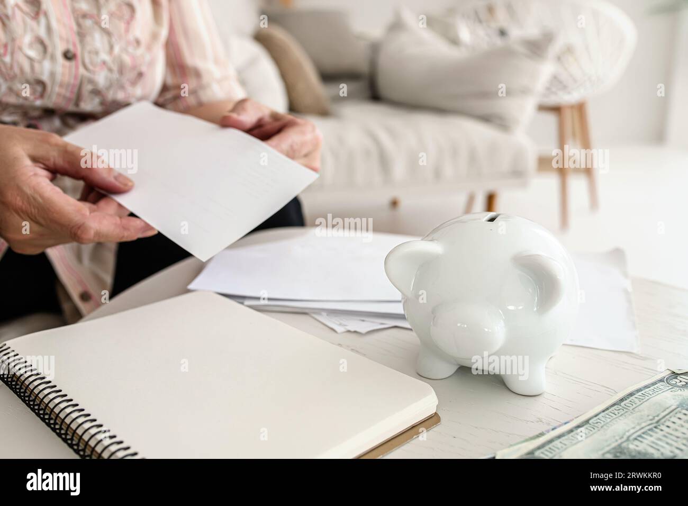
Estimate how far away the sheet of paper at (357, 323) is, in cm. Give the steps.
Endpoints: (312, 318), (393, 327)
Real span ≈ 7.6 cm
Span in pixels = √((393 - 312)² + (327 - 318)²) = 81 px
Focal length ≈ 600 px
Distance from the camera = focal length · real span / span in pixels = 600 · 7.6 / 81 = 56.3 cm
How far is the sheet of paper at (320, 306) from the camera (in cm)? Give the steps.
Endpoints: (244, 305), (403, 309)
Real span ≈ 15.3 cm
Span in pixels = √((403 - 244)² + (309 - 305)²) = 159 px
Distance from the camera = focal length · real span / span in pixels = 600 · 15.3 / 159 = 57.7 cm
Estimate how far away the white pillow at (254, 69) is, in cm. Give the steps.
Endpoints: (245, 36), (276, 110)
Real span ≈ 25.5 cm
Span in pixels = √((276 - 245)² + (110 - 36)²) = 80 px
Distance from the camera = focal length · real span / span in pixels = 600 · 25.5 / 80 = 191.2 cm
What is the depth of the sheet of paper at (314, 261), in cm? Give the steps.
Endpoints: (189, 287), (398, 291)
Real span ≈ 22.7 cm
Span in pixels = √((398 - 189)² + (291 - 287)²) = 209 px
Distance from the camera = focal length · real span / span in pixels = 600 · 22.7 / 209 = 65.2 cm
